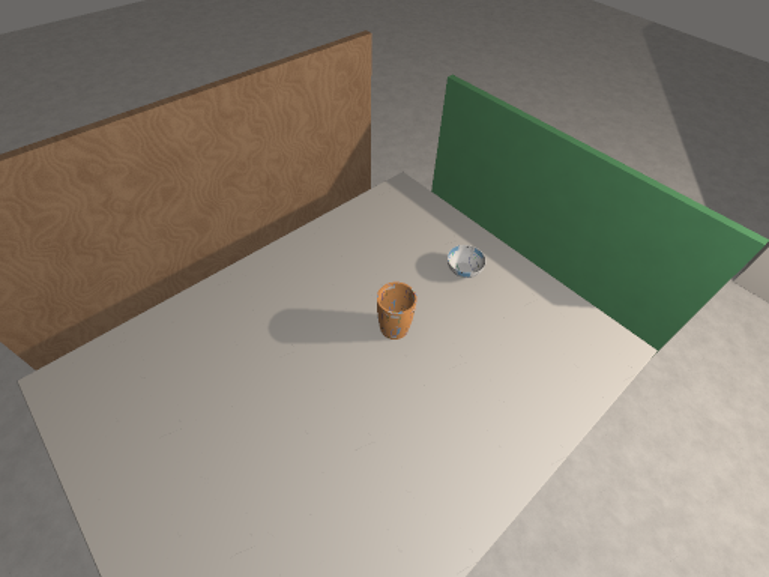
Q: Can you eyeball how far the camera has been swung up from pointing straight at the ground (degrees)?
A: Approximately 38 deg.
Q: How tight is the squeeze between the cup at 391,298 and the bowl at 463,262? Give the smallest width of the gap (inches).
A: Approximately 5.8 in.
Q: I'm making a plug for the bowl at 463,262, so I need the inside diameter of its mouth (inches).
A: Approximately 3.2 in.
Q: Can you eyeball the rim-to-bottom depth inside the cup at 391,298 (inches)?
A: Approximately 3.7 in.
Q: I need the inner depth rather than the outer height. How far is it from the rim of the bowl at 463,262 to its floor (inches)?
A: Approximately 1.4 in.
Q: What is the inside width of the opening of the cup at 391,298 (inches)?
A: Approximately 2.7 in.
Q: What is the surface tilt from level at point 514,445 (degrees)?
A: Approximately 0 deg.
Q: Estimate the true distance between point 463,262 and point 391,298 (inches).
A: Approximately 9.1 in.
